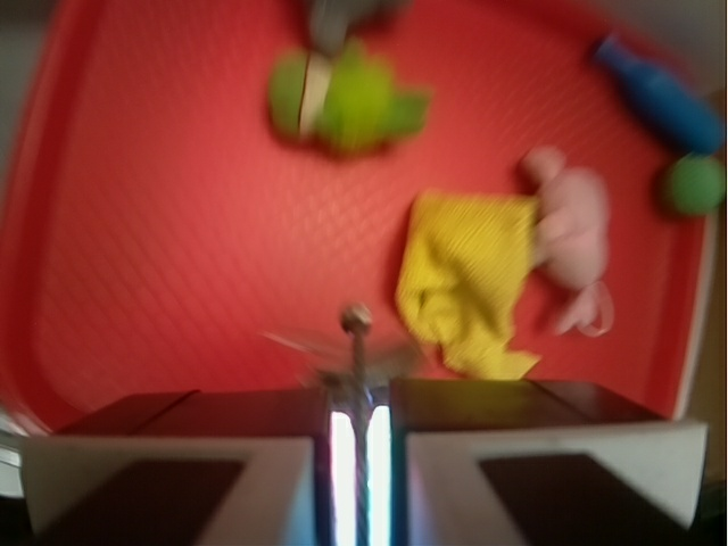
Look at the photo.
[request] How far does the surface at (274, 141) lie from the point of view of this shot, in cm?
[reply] 19.2 cm
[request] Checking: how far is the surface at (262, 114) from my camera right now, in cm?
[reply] 19.0 cm
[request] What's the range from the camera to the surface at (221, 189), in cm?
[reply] 18.9 cm
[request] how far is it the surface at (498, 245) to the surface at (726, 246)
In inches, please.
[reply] 9.8 in
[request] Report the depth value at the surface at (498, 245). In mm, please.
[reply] 161 mm
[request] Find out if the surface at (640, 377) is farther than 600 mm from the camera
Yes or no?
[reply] no
